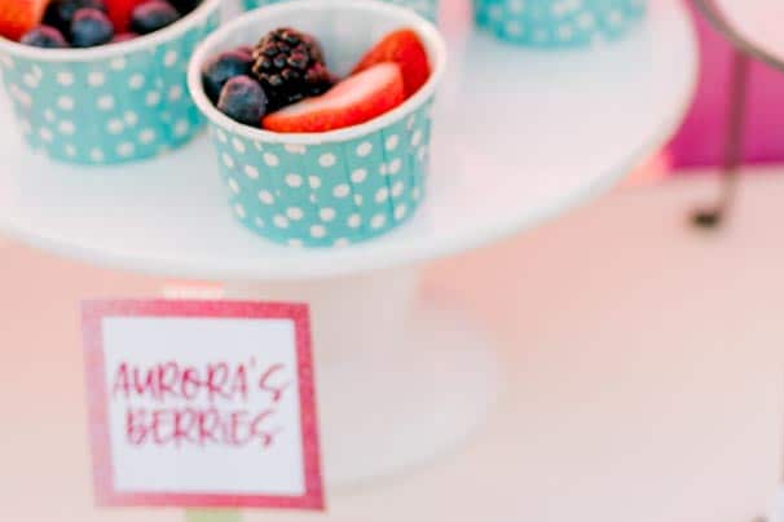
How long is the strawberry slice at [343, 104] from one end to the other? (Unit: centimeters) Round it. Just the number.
4
